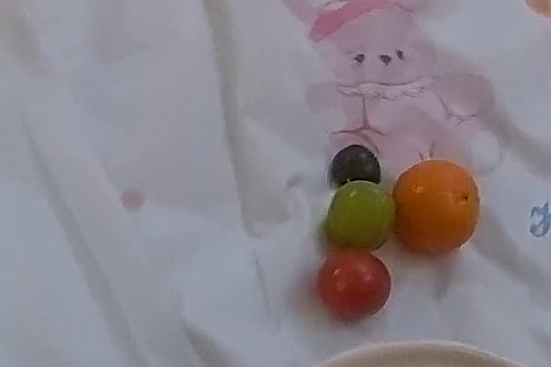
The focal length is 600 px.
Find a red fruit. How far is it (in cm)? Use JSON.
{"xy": [351, 284], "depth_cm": 24.2}
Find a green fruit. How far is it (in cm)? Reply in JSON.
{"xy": [362, 213], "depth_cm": 25.3}
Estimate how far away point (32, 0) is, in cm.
29.8
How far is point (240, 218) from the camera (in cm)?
26.8
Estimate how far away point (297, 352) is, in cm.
24.5
